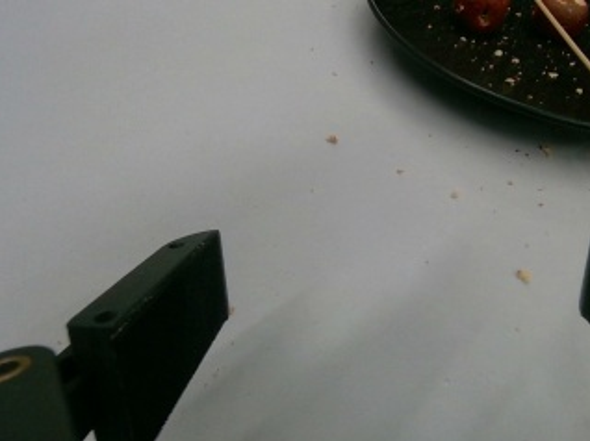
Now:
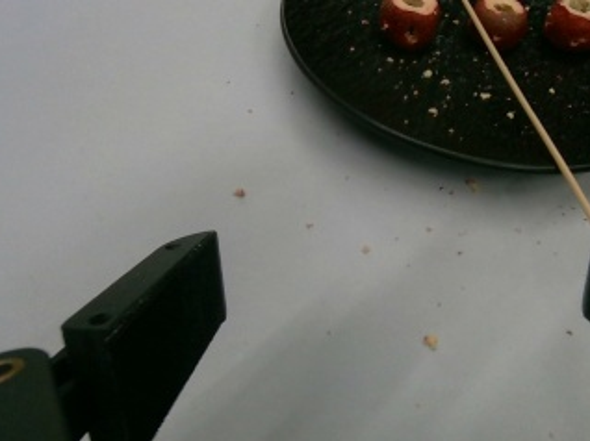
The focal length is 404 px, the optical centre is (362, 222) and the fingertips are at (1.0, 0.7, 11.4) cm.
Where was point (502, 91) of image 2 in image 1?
[567, 73]
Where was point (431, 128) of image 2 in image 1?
[511, 93]
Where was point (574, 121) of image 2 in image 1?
out of view
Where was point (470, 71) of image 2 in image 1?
[536, 55]
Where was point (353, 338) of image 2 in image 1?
[451, 268]
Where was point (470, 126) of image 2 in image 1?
[545, 96]
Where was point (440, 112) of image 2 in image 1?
[516, 82]
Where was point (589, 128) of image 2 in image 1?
out of view
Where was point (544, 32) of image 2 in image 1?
out of view
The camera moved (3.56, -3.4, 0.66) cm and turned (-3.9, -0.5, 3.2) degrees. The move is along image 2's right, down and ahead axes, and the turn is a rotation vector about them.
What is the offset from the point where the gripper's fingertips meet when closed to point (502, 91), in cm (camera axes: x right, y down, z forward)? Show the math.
Same point in image 1: (567, 73)
Lens distortion: small
With the camera's turn undone = (567, 73) rotated by (3.9, 0.5, -3.2) degrees = (568, 28)
Parallax in x = 568 - 502 = 66 px
Pixels from centre = 568 - 362 = 206 px
Depth = (focal length * move right - pixels from centre * move ahead) / parallax = (404 * 3.56 - 206 * 0.66) / 66 = (1438.24 - 135.96) / 66 = 1302.28 / 66 = 19.7 cm
Right of the camera = (x - centre x) * depth / focal length = (502 - 362) * 19.7 / 404 = 6.8 cm
Down from the camera = (y - centre y) * depth / focal length = (91 - 222) * 19.7 / 404 = -6.4 cm
Offset = (right, down, depth) - fingertips = (6.8, -6.4, 19.7) - (1.0, 0.7, 11.4) = (5.8, -7.1, 8.3) cm
Between the fingers? no
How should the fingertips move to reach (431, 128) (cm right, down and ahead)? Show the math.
Same point in image 1: (511, 93)
Lens distortion: small
With the camera's turn undone = (511, 93) rotated by (3.9, 0.5, -3.2) degrees = (510, 53)
Parallax in x = 510 - 431 = 79 px
Pixels from centre = 510 - 362 = 148 px
Depth = (focal length * move right - pixels from centre * move ahead) / parallax = (404 * 3.56 - 148 * 0.66) / 79 = (1438.24 - 97.68) / 79 = 1340.56 / 79 = 17.0 cm
Right of the camera = (x - centre x) * depth / focal length = (431 - 362) * 17.0 / 404 = 2.9 cm
Down from the camera = (y - centre y) * depth / focal length = (128 - 222) * 17.0 / 404 = -4.0 cm
Offset = (right, down, depth) - fingertips = (2.9, -4.0, 17.0) - (1.0, 0.7, 11.4) = (1.9, -4.7, 5.6) cm
Between the fingers? no
